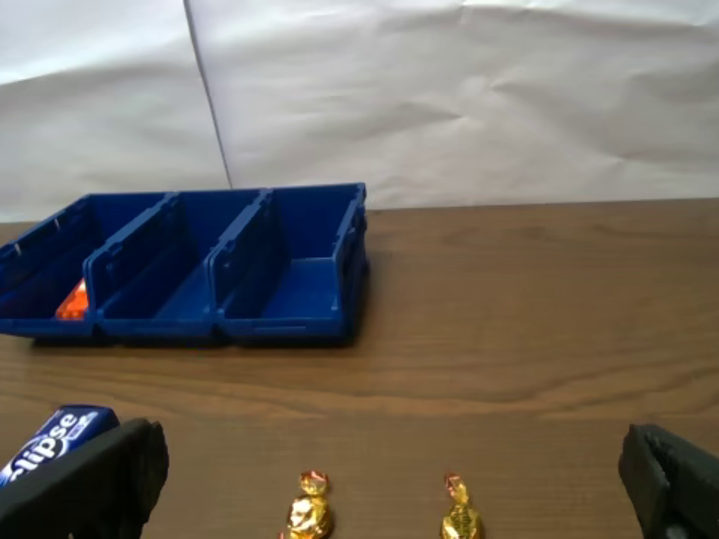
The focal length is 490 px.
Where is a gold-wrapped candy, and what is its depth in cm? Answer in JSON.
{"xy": [309, 515], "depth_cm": 24.7}
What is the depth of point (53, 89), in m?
0.563
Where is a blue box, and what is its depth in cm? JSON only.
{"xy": [207, 264], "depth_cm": 35.5}
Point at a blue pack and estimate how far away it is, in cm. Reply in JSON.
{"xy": [80, 421], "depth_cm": 30.0}
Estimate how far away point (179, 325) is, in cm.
37.1
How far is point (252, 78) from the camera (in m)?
0.536
